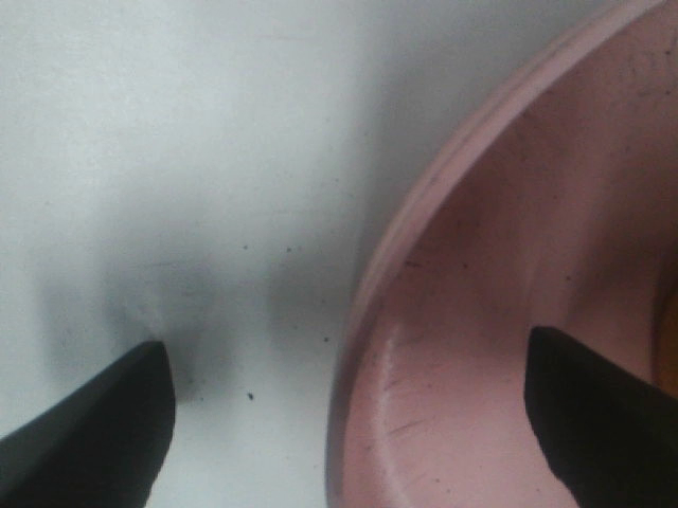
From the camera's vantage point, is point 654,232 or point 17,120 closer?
point 17,120

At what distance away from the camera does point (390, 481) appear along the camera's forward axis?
0.138 m

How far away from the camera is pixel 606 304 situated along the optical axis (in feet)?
0.422

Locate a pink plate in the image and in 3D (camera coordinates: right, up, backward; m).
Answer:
(498, 306), at (0.037, -0.017, -0.124)

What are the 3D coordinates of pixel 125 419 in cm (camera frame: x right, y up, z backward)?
(-3.8, -3.3, -9.5)

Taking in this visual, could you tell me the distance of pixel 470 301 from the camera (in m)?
0.123

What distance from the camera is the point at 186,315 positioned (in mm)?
117

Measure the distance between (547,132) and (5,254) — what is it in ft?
0.370

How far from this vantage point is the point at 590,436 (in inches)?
3.62

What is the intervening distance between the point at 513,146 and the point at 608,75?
0.076 feet

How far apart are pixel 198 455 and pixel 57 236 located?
0.063 m

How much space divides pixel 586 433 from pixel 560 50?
2.89 inches

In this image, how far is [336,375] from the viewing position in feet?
0.421

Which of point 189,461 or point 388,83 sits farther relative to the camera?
point 189,461

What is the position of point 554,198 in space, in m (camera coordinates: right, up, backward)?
(0.047, 0.008, -0.117)

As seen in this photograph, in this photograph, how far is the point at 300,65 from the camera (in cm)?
10.3

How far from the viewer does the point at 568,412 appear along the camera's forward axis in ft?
0.324
